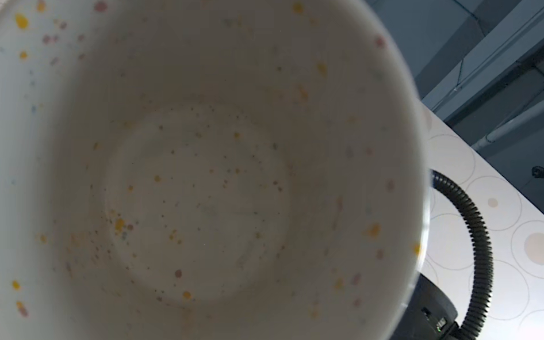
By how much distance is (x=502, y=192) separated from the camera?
898 mm

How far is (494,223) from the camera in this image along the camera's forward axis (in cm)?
87.7

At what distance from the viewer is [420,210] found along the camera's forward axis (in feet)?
0.25

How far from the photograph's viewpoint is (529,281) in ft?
2.79
